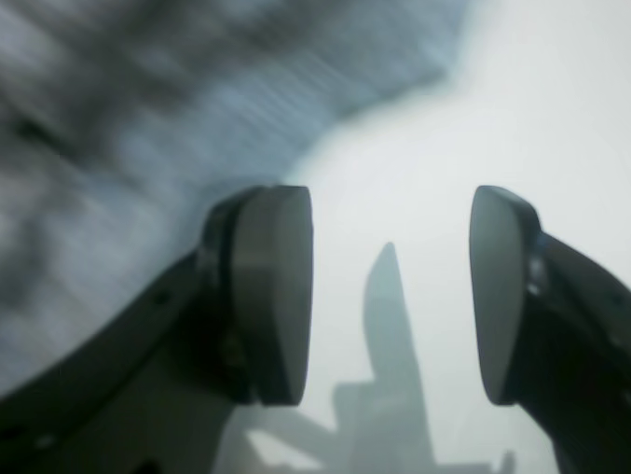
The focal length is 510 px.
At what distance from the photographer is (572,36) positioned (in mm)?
174

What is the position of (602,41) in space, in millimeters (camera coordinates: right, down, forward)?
(106, -73, 174)

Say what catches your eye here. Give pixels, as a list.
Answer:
- blurred T-shirt (54, 102)

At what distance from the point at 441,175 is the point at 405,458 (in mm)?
109

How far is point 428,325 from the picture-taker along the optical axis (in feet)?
0.613

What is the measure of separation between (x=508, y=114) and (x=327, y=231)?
0.078 metres

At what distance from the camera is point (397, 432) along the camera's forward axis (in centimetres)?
19.1

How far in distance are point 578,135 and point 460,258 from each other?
2.54 inches

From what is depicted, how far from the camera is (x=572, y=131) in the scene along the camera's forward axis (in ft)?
0.584

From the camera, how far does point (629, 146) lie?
178 mm

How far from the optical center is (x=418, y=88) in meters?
0.179

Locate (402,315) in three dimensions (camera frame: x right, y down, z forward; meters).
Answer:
(0.033, 0.029, 0.187)

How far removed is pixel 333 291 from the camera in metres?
0.187

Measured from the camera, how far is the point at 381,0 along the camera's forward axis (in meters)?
0.171

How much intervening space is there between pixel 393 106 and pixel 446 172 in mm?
30
